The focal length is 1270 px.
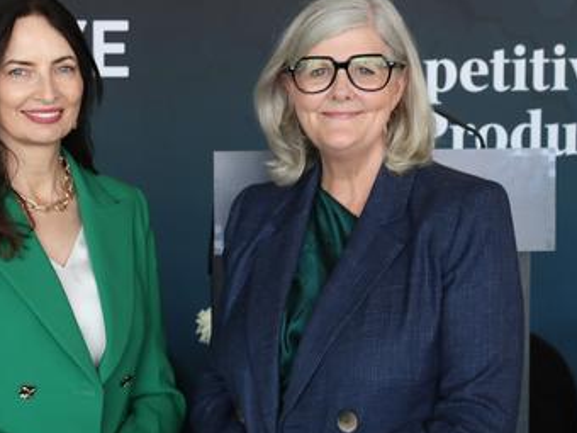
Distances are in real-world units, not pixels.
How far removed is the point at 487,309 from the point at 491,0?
8.74ft

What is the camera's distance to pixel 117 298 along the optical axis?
2.24m

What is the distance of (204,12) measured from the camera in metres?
4.29

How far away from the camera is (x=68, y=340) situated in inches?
83.9

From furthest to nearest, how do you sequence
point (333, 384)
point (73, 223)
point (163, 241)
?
point (163, 241) > point (73, 223) > point (333, 384)

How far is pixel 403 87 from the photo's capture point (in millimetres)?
2057

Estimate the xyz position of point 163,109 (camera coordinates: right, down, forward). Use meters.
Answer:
(-0.42, -0.36, 4.31)

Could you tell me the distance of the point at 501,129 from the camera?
4381 mm

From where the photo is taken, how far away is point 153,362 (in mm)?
2370

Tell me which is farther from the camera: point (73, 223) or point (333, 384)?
point (73, 223)

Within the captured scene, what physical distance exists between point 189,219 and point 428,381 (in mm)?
2468

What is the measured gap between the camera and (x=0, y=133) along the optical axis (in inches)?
86.9

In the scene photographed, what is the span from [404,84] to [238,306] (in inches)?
17.8

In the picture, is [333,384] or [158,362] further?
[158,362]

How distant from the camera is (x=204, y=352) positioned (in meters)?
4.28

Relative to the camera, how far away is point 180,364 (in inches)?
169

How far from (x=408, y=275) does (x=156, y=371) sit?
643 mm

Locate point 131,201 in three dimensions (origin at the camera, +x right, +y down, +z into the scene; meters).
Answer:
(-0.30, -0.03, 2.42)

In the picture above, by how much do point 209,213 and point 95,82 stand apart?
2021 millimetres

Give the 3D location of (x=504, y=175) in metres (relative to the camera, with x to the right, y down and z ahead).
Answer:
(0.40, -0.08, 2.42)

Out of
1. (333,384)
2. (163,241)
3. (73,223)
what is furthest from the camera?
(163,241)

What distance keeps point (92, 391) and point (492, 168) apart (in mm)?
857

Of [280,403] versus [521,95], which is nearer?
[280,403]
